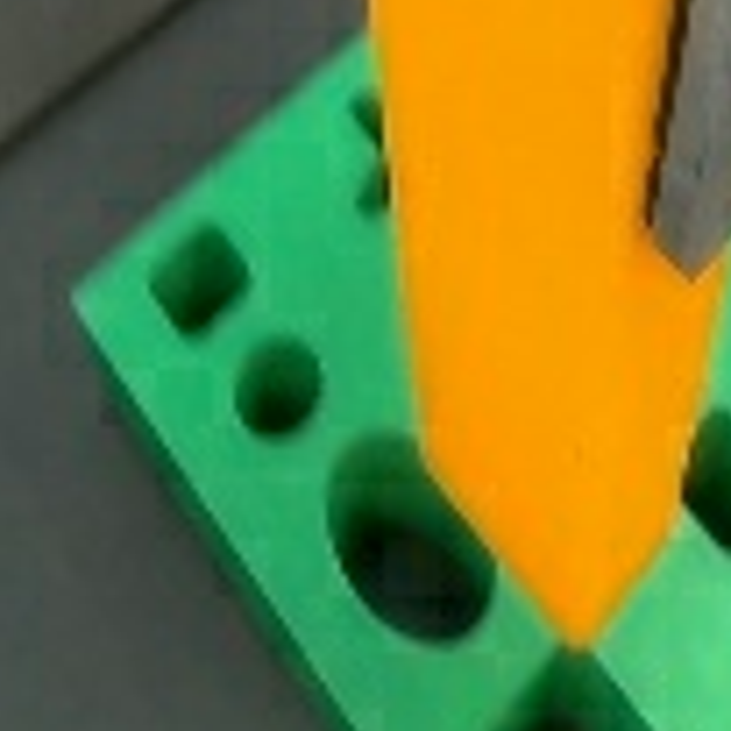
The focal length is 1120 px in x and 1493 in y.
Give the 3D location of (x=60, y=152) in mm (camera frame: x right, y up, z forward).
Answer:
(-116, 62, 436)

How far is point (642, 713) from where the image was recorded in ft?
0.94

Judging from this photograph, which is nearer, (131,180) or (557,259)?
(557,259)

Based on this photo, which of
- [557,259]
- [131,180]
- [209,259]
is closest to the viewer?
[557,259]

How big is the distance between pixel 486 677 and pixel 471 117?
168 mm

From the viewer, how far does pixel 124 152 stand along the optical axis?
17.06 inches

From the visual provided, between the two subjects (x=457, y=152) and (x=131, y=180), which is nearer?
(x=457, y=152)

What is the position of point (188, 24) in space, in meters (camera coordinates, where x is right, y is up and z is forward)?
(-0.072, 0.105, 0.457)

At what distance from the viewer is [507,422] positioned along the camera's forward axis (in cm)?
19.7

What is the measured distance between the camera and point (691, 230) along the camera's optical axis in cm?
13.0

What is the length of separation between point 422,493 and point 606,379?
0.18 meters

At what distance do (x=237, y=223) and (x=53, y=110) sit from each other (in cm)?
12.7

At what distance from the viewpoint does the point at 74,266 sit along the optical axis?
16.35 inches

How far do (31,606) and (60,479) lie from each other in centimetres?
3.3

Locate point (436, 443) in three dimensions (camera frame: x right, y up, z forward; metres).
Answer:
(0.015, -0.012, 0.232)

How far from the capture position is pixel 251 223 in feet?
1.17

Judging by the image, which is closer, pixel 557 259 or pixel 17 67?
pixel 557 259

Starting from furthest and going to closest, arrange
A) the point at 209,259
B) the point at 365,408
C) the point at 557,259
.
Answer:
the point at 209,259 → the point at 365,408 → the point at 557,259

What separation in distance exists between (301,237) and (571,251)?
21.1 centimetres

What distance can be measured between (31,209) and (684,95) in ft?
1.14

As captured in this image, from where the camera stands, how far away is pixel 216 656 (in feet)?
1.16

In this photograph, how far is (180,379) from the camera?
33.6 cm

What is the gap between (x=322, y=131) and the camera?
0.37 metres
